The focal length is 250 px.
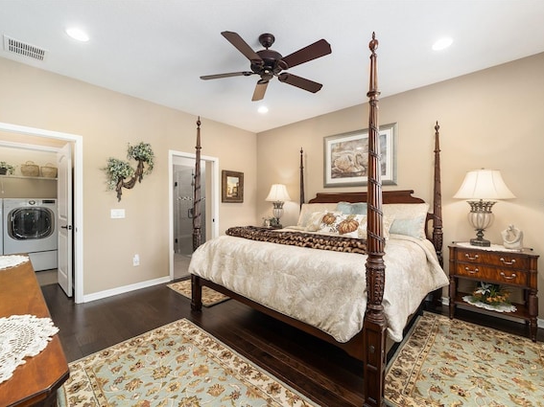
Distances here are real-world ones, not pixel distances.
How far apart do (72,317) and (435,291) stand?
4.05 meters

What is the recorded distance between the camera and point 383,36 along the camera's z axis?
229 centimetres

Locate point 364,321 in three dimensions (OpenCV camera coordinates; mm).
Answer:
(565, 727, 1575)

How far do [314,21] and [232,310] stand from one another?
2.94 m

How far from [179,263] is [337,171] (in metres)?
3.49

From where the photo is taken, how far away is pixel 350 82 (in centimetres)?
316

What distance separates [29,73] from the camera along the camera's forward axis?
269cm

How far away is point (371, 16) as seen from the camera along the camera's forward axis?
204 cm

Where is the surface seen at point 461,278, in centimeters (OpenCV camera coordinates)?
(197, 78, 267)

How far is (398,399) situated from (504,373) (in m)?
0.91

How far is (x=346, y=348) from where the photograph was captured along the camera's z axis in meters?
1.69

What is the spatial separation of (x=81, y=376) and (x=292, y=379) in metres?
1.50

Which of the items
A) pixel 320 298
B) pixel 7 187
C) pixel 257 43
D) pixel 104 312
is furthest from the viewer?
pixel 7 187

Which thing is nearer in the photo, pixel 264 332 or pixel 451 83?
pixel 264 332

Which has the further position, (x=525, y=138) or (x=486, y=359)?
(x=525, y=138)

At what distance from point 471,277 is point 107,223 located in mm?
4254

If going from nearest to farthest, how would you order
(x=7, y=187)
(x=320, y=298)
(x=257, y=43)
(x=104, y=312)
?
(x=320, y=298)
(x=257, y=43)
(x=104, y=312)
(x=7, y=187)

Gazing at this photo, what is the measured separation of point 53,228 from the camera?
4484 millimetres

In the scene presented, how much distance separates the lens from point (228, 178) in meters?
4.78

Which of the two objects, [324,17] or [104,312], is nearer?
[324,17]

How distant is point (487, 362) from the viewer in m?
1.98

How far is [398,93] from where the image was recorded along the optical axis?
3476 millimetres

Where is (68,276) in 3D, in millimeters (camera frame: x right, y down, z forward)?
(-2626, 940, 3208)
